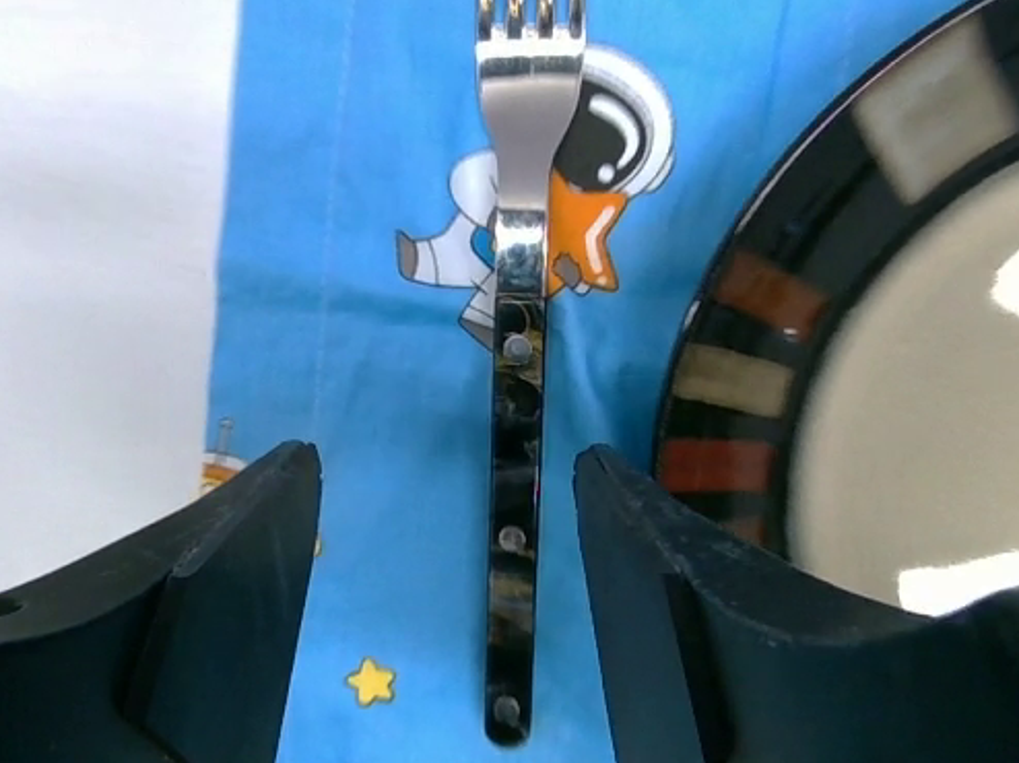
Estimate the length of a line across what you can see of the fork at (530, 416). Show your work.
Actual span ~ 17.1 cm
Edges: (530, 23), (530, 733)
Apparent span = 733 - 23 = 710 px
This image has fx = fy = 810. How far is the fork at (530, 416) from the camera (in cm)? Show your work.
Distance from the camera = focal length * actual span / apparent span = 810 * 17.1 / 710 = 19.5 cm
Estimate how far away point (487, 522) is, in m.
0.20
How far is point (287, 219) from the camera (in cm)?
19.6
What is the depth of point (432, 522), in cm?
20.3
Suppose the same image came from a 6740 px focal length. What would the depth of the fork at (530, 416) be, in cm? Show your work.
Distance from the camera = focal length * actual span / apparent span = 6740 * 17.1 / 710 = 162.3 cm
